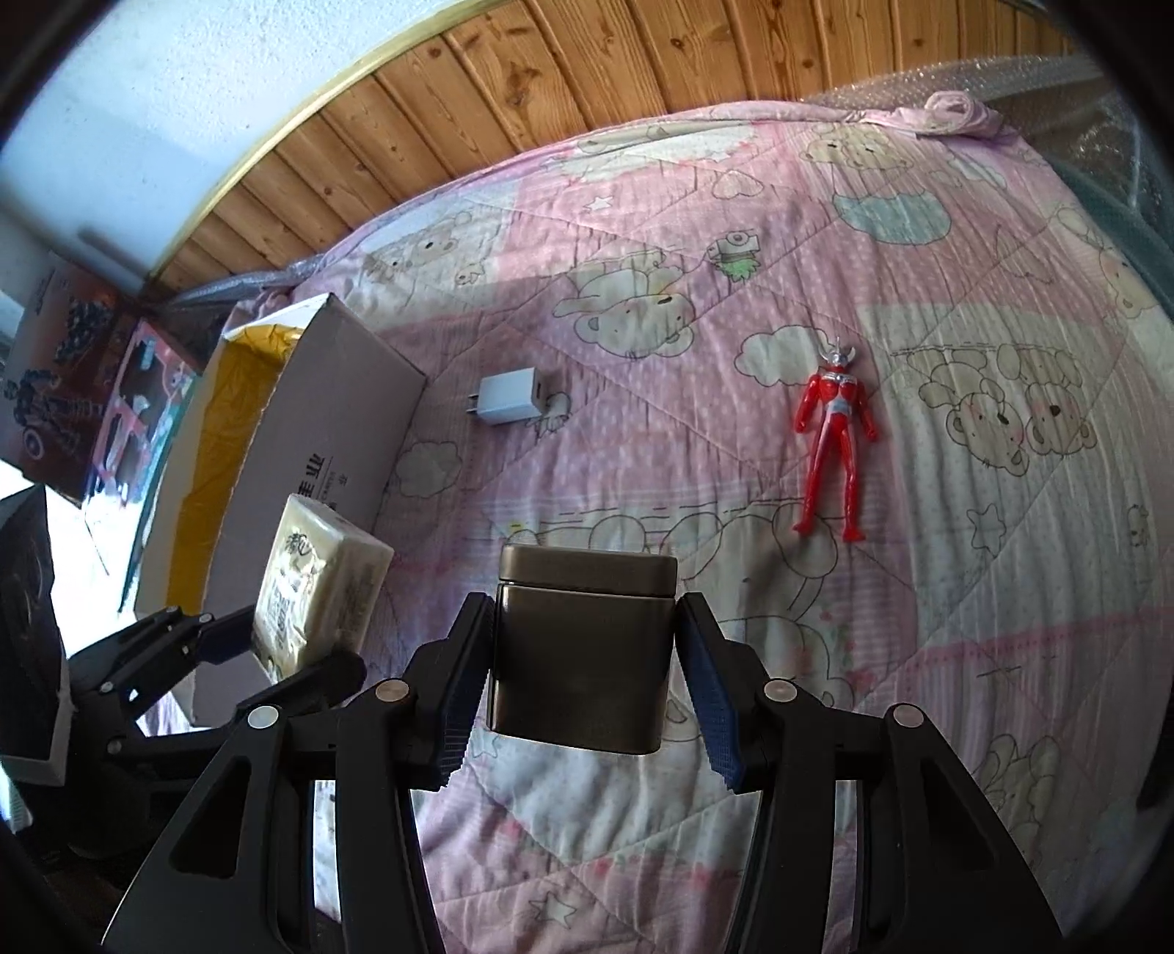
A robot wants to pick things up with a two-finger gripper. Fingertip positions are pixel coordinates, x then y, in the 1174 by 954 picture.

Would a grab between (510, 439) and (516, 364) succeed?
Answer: Yes

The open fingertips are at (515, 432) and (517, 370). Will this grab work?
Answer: Yes

